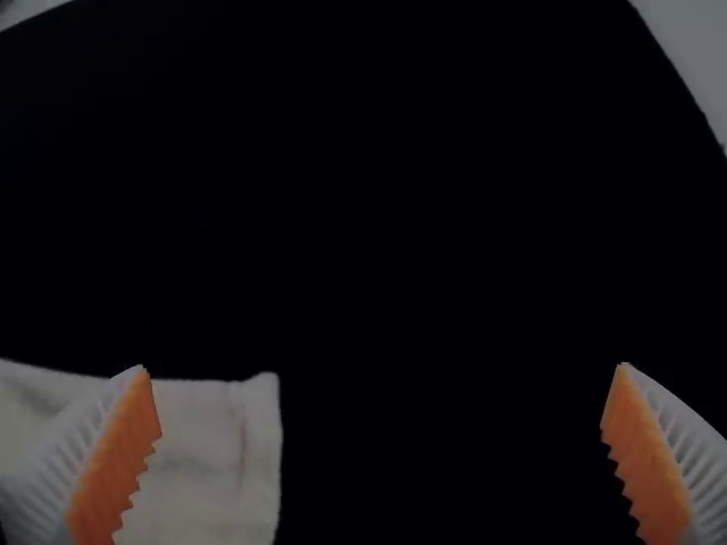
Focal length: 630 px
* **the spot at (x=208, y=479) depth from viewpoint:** 26 cm
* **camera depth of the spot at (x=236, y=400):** 28 cm
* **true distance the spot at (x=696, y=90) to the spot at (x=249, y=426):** 36 cm
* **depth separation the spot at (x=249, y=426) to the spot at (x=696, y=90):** 9 cm
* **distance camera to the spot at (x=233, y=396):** 28 cm
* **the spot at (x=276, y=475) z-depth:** 26 cm
